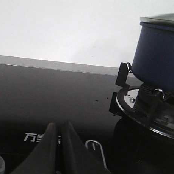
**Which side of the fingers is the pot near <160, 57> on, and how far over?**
It's 5.5 inches right.

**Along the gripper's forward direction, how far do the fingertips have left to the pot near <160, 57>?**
Roughly 6.2 inches ahead of the tips.

